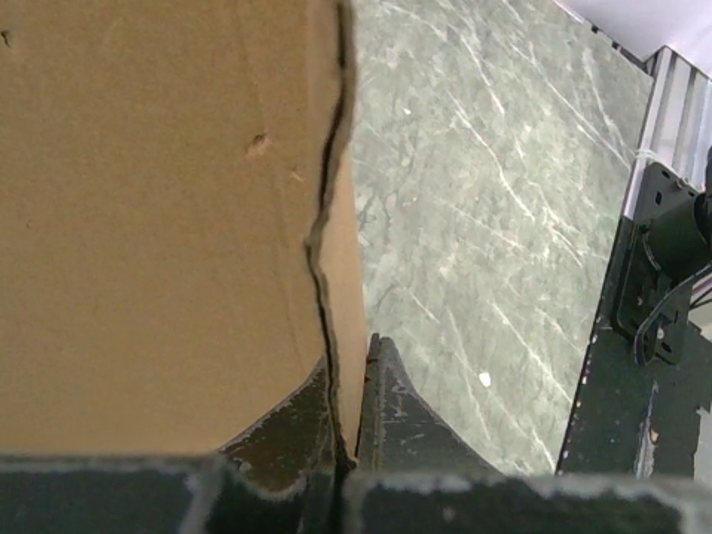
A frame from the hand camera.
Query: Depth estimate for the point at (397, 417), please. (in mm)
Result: ~93 millimetres
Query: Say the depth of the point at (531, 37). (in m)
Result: ~0.613 metres
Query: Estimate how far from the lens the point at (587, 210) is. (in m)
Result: ~0.548 metres
